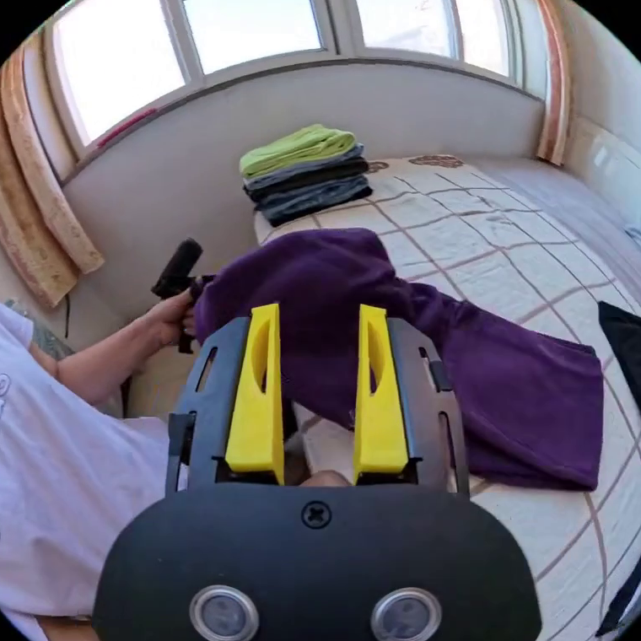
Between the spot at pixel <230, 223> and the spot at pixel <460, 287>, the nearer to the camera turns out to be the spot at pixel <460, 287>.
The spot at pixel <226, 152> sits 75 centimeters from the camera.
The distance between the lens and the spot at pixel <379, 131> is 82 centimeters.
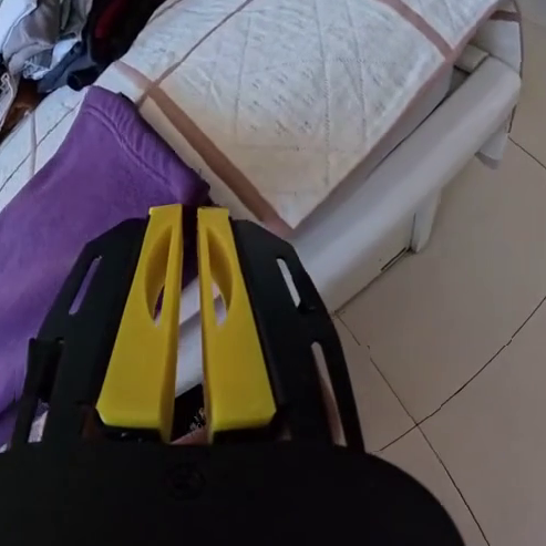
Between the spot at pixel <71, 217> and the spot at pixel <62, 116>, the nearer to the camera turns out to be the spot at pixel <71, 217>.
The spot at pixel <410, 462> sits 51 centimeters from the camera.
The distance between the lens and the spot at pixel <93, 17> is 25 centimeters.
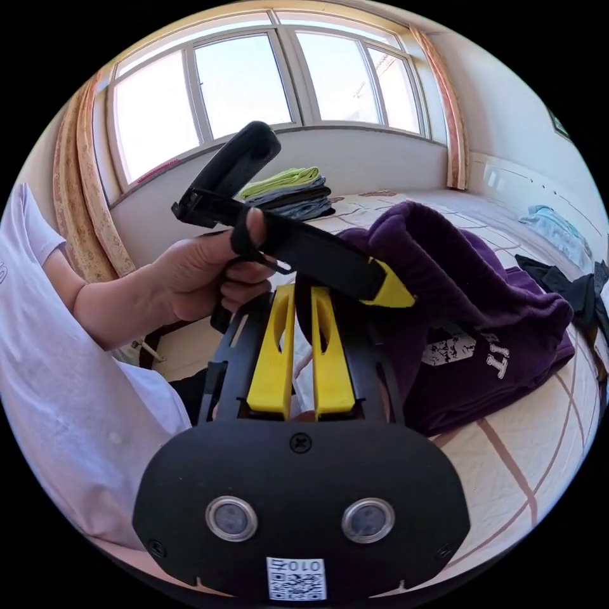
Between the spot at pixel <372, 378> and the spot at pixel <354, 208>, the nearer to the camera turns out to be the spot at pixel <372, 378>.
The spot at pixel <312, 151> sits 77 centimeters from the camera.
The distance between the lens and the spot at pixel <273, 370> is 7 centimeters.
